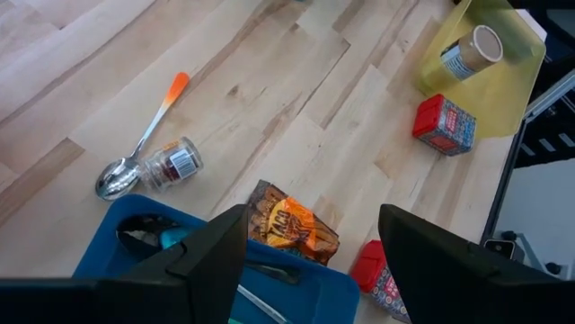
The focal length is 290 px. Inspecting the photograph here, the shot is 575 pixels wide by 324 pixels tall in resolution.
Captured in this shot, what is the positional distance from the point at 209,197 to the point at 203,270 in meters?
0.28

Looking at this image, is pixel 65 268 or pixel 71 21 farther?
pixel 71 21

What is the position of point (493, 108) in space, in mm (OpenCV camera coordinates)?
(378, -105, 535)

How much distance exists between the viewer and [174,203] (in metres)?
0.32

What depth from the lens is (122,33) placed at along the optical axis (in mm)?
339

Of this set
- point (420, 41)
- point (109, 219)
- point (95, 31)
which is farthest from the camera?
point (420, 41)

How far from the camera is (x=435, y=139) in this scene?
0.45 m

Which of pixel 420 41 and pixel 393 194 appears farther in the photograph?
pixel 420 41

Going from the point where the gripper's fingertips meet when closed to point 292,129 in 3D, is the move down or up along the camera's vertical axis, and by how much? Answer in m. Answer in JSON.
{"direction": "up", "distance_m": 0.067}

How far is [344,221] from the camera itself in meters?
0.39

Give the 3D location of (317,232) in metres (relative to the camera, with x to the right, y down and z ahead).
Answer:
(0.032, 0.079, 0.341)

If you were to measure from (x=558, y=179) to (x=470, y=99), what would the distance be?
7.370 ft

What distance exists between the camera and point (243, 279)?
32.5cm

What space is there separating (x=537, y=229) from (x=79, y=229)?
236.6 centimetres

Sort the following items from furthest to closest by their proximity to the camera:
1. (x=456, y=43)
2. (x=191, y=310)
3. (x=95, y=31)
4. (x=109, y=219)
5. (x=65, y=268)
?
(x=456, y=43)
(x=95, y=31)
(x=65, y=268)
(x=109, y=219)
(x=191, y=310)

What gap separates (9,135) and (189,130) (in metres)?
0.17

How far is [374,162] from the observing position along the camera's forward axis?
430mm

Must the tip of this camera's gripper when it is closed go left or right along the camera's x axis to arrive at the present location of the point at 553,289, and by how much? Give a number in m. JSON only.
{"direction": "right", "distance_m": 0.031}

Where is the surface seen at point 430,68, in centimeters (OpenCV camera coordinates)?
(22.3, -15.2, 45.9)

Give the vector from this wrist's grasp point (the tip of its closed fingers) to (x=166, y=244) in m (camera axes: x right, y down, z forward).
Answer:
(-0.125, 0.055, 0.160)

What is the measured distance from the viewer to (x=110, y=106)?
31.8 centimetres

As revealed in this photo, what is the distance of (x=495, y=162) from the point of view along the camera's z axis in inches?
20.76

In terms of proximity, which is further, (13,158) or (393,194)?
(393,194)

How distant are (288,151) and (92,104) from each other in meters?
0.23

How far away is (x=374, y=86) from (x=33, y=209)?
1.487 ft

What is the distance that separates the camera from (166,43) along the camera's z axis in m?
0.36

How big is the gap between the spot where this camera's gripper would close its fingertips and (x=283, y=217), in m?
0.25
